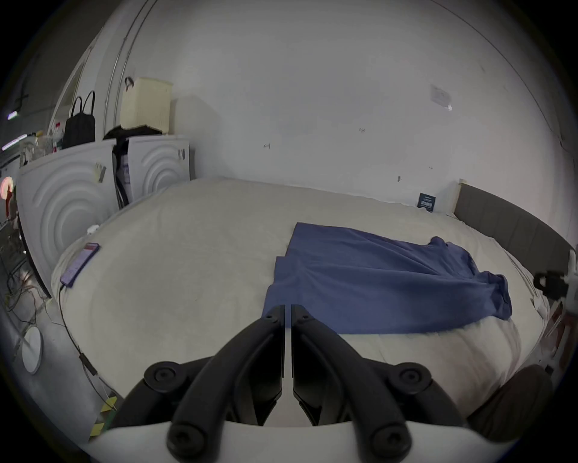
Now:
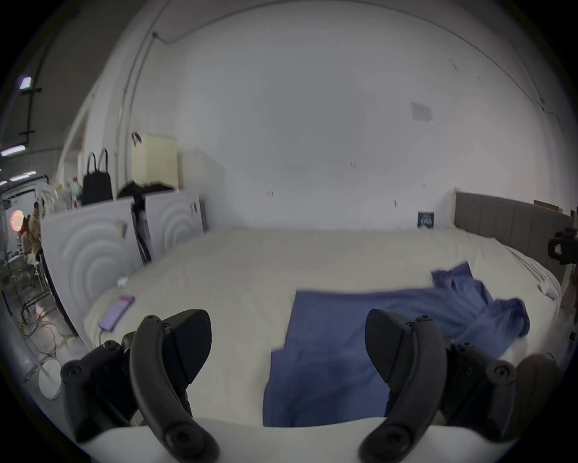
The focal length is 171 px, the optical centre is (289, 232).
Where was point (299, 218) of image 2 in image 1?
[295, 176]
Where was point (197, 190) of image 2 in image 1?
[187, 136]
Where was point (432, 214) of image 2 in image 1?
[433, 198]
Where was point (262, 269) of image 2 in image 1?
[249, 219]
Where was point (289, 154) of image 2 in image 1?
[294, 107]
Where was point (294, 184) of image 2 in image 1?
[295, 139]
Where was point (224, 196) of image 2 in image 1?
[216, 145]
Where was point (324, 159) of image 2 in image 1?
[331, 117]
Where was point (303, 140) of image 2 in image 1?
[312, 95]
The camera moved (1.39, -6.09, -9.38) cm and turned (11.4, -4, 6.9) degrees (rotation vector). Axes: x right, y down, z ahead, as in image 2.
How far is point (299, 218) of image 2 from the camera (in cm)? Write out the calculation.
In image 1: (295, 176)
Lens distortion: small
Without the rotation = (295, 176) rotated by (-11.4, 4, -6.9) degrees = (302, 211)
Disparity in y = 211 - 218 = -7 px, too small to triangulate
Depth ~ 132.8 cm
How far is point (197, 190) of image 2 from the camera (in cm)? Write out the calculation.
In image 1: (187, 136)
Lens distortion: too large to triangulate
Depth ~ 141.6 cm
